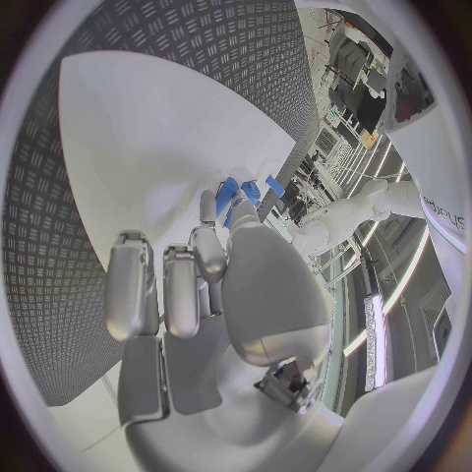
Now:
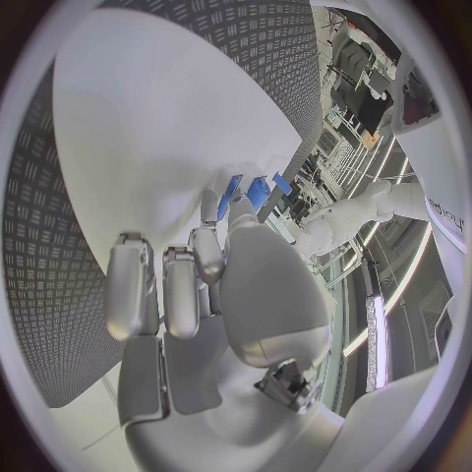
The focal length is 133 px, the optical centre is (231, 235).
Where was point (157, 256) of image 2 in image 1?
[157, 255]
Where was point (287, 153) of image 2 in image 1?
[280, 156]
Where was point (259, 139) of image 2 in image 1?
[248, 145]
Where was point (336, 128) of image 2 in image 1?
[335, 127]
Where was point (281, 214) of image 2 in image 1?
[280, 215]
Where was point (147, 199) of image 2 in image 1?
[148, 202]
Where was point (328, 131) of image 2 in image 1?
[327, 131]
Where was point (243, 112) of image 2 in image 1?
[230, 124]
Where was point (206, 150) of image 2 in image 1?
[197, 160]
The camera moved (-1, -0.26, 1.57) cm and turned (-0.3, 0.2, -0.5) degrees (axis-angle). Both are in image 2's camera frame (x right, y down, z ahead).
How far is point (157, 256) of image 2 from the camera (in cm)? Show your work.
Match in image 1: (157, 255)
Lens distortion: too large to triangulate
Estimated depth ≈ 12.1 cm
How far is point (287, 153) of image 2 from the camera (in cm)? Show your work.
Match in image 1: (280, 156)
Lens distortion: too large to triangulate
Estimated depth ≈ 25.0 cm
